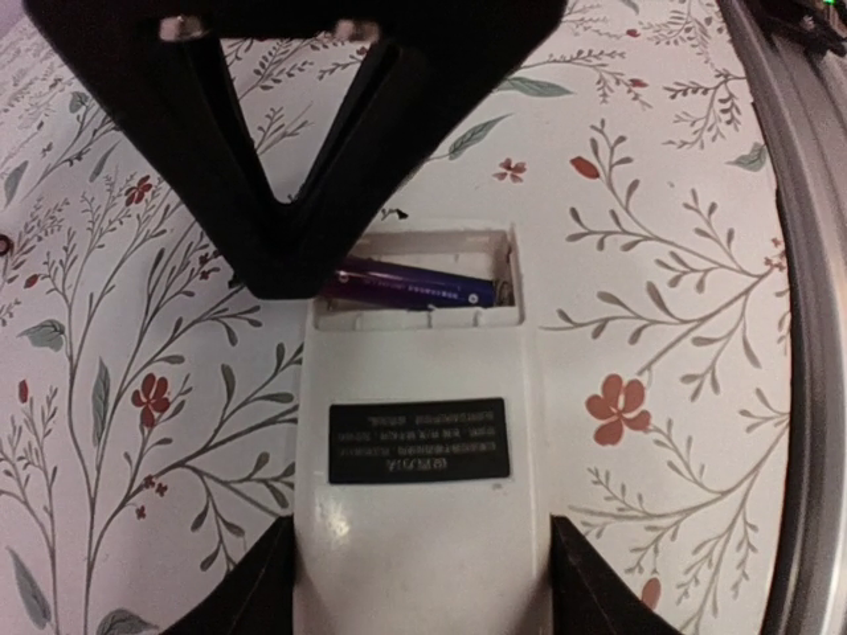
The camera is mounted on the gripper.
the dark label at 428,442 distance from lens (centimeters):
9
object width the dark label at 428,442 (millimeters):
16
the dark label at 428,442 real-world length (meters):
0.04
